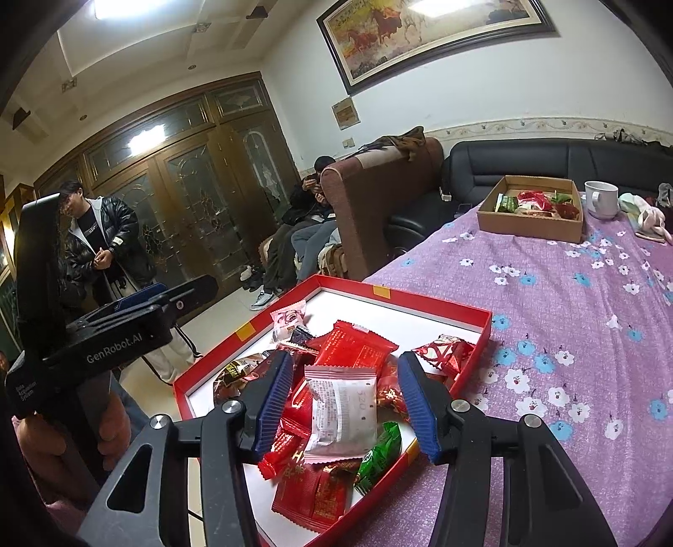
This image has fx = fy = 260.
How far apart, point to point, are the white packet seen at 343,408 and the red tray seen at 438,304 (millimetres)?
Roughly 148 millimetres

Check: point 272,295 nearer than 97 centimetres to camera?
No

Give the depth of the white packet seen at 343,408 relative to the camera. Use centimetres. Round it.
Roughly 15 centimetres

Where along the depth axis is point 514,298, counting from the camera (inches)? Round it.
Roughly 10 inches

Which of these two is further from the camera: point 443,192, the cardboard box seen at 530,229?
Point 443,192

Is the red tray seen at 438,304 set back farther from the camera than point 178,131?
No

